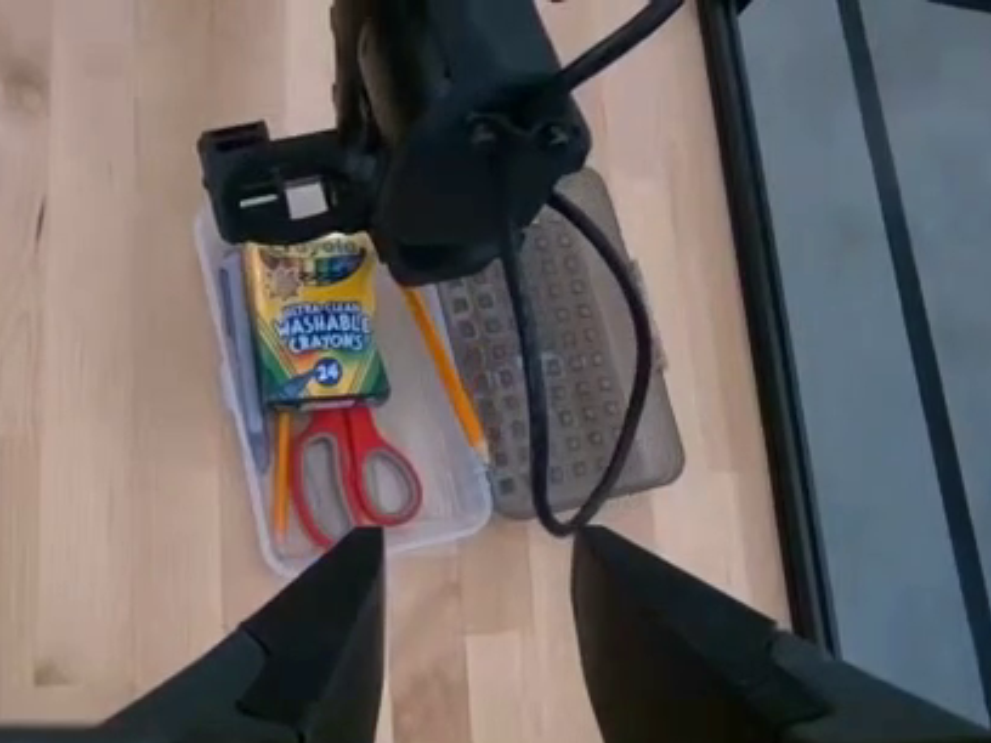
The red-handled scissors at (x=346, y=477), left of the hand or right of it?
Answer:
Looks like left.
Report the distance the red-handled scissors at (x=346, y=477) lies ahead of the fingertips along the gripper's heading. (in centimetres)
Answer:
Something like 33.5 cm.
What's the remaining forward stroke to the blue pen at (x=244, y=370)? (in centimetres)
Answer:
Estimated 33.9 cm.
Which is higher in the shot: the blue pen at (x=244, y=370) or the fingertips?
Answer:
The blue pen at (x=244, y=370) is higher in the shot.
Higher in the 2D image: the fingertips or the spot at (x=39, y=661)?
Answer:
In the 2D image, the fingertips appear higher than the spot at (x=39, y=661).
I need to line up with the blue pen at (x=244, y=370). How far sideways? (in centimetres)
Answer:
Something like 9.5 cm left.
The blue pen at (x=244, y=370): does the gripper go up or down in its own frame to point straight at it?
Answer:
It's down in the gripper's frame.
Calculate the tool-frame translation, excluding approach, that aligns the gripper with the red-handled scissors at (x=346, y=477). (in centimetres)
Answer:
Go 3.7 cm left and 13.1 cm down.
